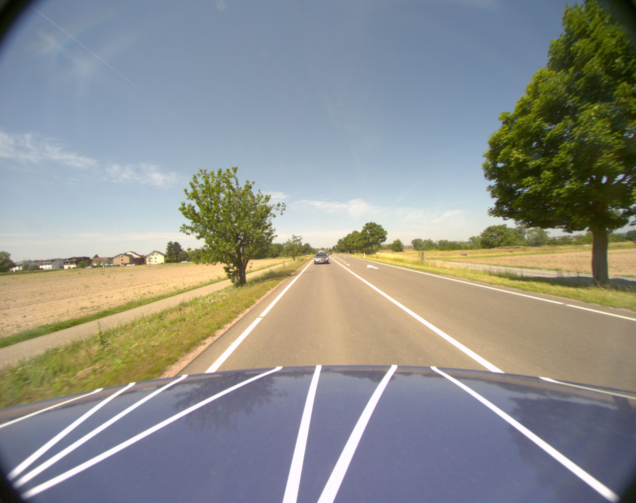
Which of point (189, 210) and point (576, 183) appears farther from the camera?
point (189, 210)

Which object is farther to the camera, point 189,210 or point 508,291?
point 189,210

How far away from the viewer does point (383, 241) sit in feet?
177

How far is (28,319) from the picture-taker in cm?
1216

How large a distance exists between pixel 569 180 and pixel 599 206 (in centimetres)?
133

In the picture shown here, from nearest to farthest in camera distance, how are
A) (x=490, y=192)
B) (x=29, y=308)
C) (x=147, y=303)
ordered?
(x=490, y=192) → (x=147, y=303) → (x=29, y=308)

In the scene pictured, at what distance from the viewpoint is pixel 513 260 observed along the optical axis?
28.8 m

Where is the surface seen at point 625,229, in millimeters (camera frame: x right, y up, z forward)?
(9251, 730, 6737)

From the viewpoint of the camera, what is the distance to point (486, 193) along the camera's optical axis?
9673 millimetres

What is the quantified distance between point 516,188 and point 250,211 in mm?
13816

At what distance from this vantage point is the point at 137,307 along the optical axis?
44.0 ft

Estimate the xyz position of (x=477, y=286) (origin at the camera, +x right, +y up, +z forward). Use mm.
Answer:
(6521, -1340, 9194)

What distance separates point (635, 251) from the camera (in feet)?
103

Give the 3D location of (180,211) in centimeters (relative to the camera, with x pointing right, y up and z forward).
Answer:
(-803, 245, 1293)

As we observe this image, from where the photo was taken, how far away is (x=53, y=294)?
20838 millimetres

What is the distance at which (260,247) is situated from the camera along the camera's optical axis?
14919mm

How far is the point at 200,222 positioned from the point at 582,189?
15716mm

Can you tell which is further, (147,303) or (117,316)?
(147,303)

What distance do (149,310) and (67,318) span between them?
4050 millimetres

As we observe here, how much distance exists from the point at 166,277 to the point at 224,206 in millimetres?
26811

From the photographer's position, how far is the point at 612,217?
7869 millimetres

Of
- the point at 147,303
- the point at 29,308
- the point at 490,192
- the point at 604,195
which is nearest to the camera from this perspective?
the point at 604,195

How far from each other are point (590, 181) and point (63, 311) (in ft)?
83.4
